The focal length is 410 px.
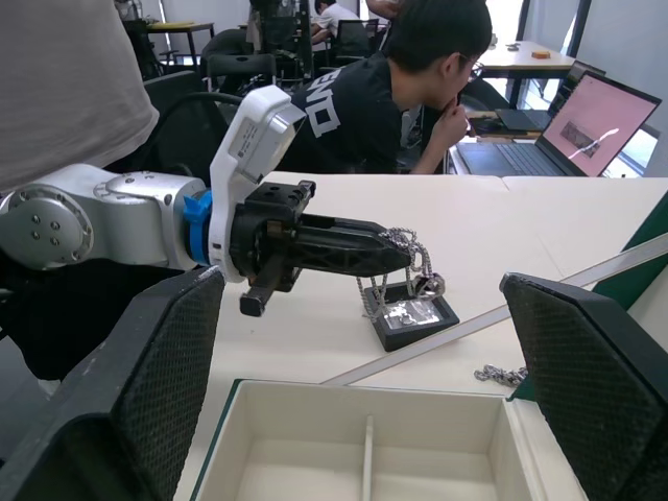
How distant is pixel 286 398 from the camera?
269 millimetres

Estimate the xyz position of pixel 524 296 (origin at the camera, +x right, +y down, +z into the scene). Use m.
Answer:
(0.045, 0.011, 0.096)

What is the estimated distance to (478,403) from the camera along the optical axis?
0.264 meters

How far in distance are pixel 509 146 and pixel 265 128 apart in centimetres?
113.8

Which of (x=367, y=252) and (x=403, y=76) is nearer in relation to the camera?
(x=367, y=252)

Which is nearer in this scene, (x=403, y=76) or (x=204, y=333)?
(x=204, y=333)

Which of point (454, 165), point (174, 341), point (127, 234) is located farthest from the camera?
point (454, 165)

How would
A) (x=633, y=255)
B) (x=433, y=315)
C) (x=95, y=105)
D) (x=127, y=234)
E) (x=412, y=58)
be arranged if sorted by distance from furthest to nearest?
(x=412, y=58)
(x=95, y=105)
(x=433, y=315)
(x=127, y=234)
(x=633, y=255)

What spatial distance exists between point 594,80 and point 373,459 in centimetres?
118.1

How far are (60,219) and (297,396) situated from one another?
0.184m

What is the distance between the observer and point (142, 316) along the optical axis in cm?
7.0

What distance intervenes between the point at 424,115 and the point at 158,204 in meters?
0.852

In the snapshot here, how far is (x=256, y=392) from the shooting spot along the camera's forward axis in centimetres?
26.5

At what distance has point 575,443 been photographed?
0.075 meters

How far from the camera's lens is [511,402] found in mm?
256

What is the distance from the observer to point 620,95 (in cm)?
96.9

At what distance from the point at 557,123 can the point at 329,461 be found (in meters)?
1.173

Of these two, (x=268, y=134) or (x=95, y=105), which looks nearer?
(x=268, y=134)

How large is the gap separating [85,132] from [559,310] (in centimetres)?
65.8

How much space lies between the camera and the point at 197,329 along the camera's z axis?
82 millimetres

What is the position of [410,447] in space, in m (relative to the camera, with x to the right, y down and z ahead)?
(0.051, 0.133, 0.275)

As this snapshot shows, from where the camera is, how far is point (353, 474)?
0.863ft

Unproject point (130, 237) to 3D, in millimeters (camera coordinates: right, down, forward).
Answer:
(-128, -8, 254)
